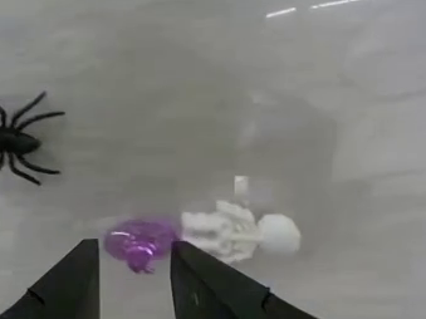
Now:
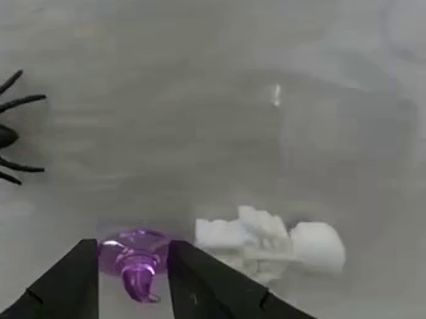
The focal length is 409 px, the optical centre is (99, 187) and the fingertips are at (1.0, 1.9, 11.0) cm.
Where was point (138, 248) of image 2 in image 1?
[138, 235]
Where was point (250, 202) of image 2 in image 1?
[225, 198]
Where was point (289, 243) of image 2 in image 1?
[257, 228]
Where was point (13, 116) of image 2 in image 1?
[36, 128]
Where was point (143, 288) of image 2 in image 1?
[142, 263]
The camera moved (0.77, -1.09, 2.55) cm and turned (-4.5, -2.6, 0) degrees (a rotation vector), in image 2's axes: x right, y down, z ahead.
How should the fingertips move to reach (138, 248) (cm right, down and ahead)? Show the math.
Same point in image 1: (138, 235)
Lens distortion: small
Corrected for the turn = (138, 235) rotated by (4.5, 2.6, 0) degrees = (157, 203)
Shift in y = 203 - 248 = -45 px
Pixels from centre = 203 - 187 = 16 px
Depth = (focal length · move down - pixels from centre · move ahead) / shift = (409 · (-1.09) - 16 · 2.55) / (-45) = (-445.81 - 40.8) / (-45) = -486.61 / (-45) = 10.8 cm
Right of the camera = (x - centre x) · depth / focal length = (138 - 99) · 10.8 / 409 = 1.0 cm
Down from the camera = (y - centre y) · depth / focal length = (248 - 187) · 10.8 / 409 = 1.6 cm
From the fingertips = (right, down, depth) - fingertips = (1.0, 1.6, 10.8) - (1.0, 1.9, 11.0) = (0.0, -0.3, -0.2) cm
Between the fingers? yes
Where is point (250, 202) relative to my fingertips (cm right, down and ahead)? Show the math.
Same point in image 1: (225, 198)
Lens distortion: small
Corrected for the turn = (225, 198) rotated by (4.5, 2.6, 0) degrees = (246, 166)
Shift in y = 166 - 202 = -36 px
Pixels from centre = 166 - 187 = -21 px
Depth = (focal length · move down - pixels from centre · move ahead) / shift = (409 · (-1.09) - (-21) · 2.55) / (-36) = (-445.81 - (-53.55)) / (-36) = -392.26 / (-36) = 10.9 cm
Right of the camera = (x - centre x) · depth / focal length = (250 - 99) · 10.9 / 409 = 4.0 cm
Down from the camera = (y - centre y) · depth / focal length = (202 - 187) · 10.9 / 409 = 0.4 cm
From the fingertips = (right, down, depth) - fingertips = (4.0, 0.4, 10.9) - (1.0, 1.9, 11.0) = (3.0, -1.5, -0.1) cm
Between the fingers? maybe
